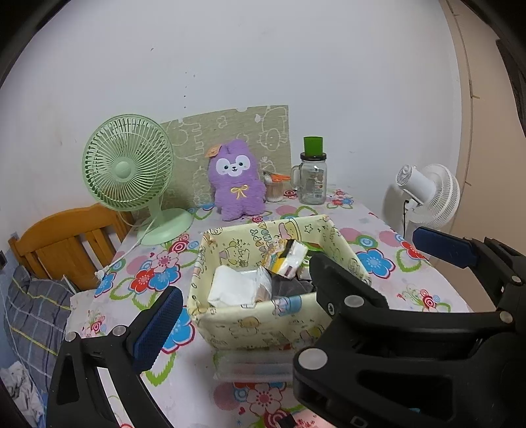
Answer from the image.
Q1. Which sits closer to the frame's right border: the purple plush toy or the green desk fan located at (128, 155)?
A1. the purple plush toy

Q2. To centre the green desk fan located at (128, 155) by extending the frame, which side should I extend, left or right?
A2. left

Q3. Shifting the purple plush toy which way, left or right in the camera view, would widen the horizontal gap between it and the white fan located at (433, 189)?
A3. left

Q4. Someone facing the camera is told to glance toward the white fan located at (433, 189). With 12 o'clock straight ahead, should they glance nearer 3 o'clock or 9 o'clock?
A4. 9 o'clock

